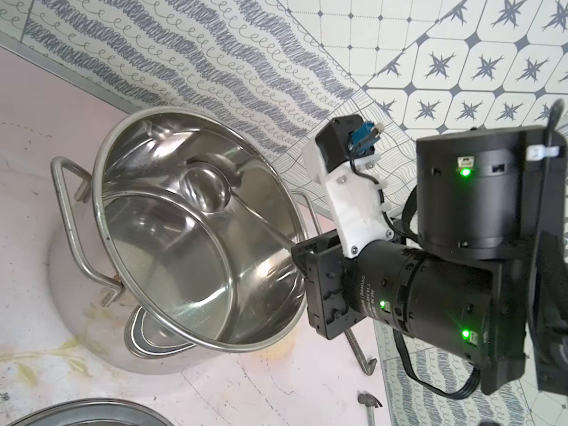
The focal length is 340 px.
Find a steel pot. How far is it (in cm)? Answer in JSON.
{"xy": [186, 233], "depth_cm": 52.1}
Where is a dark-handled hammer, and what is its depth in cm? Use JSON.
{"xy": [367, 399], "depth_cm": 69.8}
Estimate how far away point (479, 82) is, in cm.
61.2
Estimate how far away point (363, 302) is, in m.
0.245
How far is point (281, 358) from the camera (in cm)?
57.8
